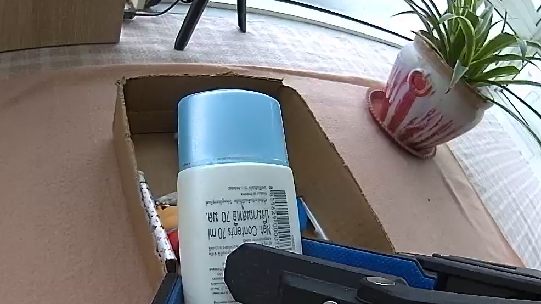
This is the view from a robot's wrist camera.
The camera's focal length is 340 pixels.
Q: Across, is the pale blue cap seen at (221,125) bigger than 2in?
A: no
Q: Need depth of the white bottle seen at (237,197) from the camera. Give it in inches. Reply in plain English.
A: 4.5in or so.
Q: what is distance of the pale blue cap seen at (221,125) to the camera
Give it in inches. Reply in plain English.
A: 4.7in, roughly.
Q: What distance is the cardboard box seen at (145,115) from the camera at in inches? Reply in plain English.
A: I'd say 11.0in.
